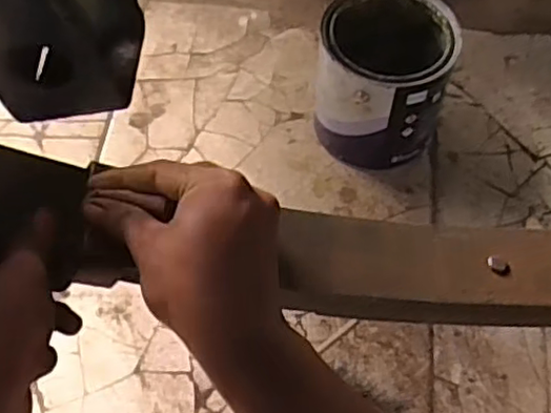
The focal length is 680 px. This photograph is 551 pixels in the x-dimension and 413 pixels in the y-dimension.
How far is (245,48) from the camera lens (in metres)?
0.909

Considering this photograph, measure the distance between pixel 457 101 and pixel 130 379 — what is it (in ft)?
1.707

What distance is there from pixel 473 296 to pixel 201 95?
1.690ft

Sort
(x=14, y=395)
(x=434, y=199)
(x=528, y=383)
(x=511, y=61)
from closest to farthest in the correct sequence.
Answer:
(x=14, y=395) → (x=528, y=383) → (x=434, y=199) → (x=511, y=61)

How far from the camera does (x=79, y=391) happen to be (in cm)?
67.8

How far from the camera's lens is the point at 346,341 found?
703 mm

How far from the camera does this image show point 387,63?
832mm

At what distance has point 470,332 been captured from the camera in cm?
70.3

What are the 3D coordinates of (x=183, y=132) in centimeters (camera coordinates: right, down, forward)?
(-11.3, -9.0, 84.0)

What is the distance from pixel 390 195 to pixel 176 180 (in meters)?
0.450

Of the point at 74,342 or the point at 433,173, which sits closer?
the point at 74,342

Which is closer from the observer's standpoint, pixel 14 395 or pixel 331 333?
pixel 14 395

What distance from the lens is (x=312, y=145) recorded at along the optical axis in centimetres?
81.9

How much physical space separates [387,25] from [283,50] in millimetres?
156

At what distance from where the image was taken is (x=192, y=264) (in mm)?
343

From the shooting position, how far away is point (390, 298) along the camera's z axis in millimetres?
458

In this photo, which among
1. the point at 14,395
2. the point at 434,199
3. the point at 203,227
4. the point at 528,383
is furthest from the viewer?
the point at 434,199

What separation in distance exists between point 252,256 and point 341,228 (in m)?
0.125

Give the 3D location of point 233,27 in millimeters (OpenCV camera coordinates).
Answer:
(-56, -241, 929)

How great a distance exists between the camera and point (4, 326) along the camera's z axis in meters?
0.310

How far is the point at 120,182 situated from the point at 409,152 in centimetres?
47.2

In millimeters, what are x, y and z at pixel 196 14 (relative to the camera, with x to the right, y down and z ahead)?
(-108, -263, 941)

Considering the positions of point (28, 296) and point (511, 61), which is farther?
point (511, 61)
